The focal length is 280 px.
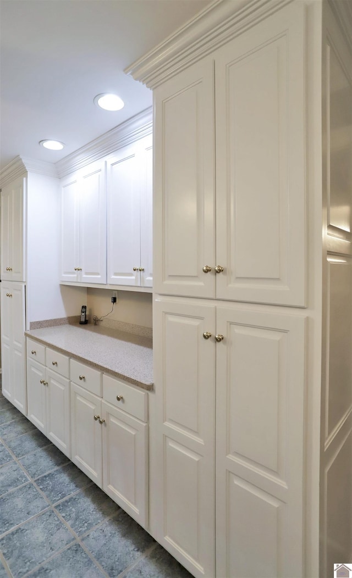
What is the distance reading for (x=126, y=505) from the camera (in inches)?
60.4

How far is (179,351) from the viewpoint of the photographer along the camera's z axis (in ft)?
4.07

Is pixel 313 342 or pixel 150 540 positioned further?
pixel 150 540

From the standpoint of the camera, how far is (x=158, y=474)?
1.35 metres

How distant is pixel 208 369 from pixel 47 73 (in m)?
1.66

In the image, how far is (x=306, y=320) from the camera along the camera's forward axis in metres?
0.88

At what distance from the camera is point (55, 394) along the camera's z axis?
2117 mm

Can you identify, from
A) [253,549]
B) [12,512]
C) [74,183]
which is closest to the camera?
[253,549]

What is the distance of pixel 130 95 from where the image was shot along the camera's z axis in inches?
62.0

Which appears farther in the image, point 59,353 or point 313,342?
point 59,353

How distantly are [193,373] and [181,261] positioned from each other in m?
0.49

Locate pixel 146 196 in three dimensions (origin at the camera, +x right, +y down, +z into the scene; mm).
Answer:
(-193, -594, 1802)

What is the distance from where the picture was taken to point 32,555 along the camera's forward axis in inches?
56.7

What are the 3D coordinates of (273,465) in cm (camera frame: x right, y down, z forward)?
(34, 61, 96)

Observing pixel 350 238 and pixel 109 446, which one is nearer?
pixel 350 238

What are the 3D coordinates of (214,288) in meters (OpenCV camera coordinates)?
(0.15, 0.00, 1.10)

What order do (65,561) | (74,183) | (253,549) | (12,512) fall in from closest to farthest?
1. (253,549)
2. (65,561)
3. (12,512)
4. (74,183)

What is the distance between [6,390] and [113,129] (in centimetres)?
276

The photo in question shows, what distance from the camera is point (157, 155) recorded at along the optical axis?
131 cm

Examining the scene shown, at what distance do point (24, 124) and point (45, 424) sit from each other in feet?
7.40

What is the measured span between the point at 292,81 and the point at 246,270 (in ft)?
2.02

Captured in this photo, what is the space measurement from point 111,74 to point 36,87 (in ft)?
1.50

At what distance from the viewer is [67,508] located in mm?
1724
